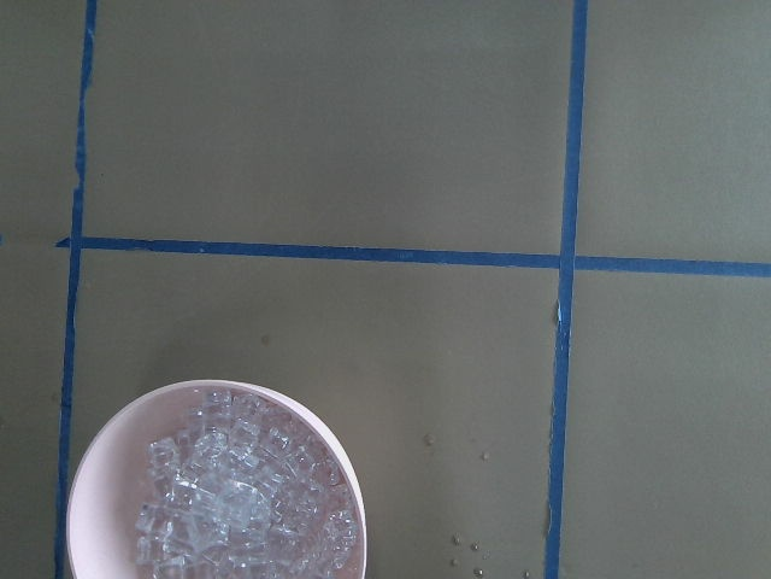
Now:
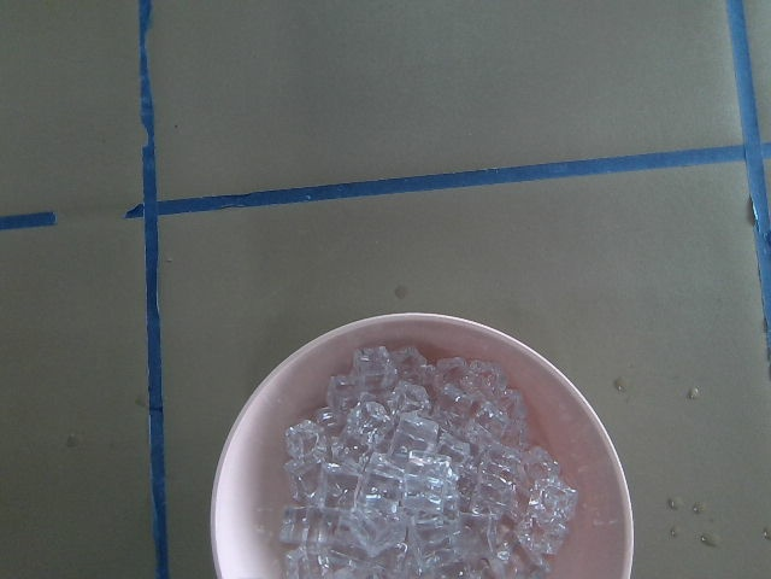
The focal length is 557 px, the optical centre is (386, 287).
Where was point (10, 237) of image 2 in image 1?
out of view
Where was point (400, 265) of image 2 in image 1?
[268, 317]
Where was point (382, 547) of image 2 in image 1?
[206, 545]
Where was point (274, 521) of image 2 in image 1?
[132, 513]
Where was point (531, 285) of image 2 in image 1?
[370, 348]
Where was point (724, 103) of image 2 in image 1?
[550, 217]
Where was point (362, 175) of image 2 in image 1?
[246, 237]
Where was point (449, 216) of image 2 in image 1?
[312, 282]
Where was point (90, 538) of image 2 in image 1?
[8, 498]
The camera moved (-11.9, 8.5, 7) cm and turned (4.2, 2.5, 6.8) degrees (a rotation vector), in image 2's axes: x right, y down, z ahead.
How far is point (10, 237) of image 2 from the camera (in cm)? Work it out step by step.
Match in image 1: out of view, so can't triangulate
Depth ≈ 40.5 cm
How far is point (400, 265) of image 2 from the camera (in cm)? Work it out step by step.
Match in image 1: (268, 317)
Lens distortion: small
Corrected for the turn = (268, 317) rotated by (-4.2, -2.5, -6.8) degrees = (248, 374)
Parallax in x = 248 - 400 = -152 px
Pixels from centre = 248 - 386 = -138 px
Depth = (focal length × move right - pixels from centre × move ahead) / parallax = (557 × (-11.9) - (-138) × 7) / (-152) = (-6628.3 - (-966)) / (-152) = -5662.3 / (-152) = 37.3 cm
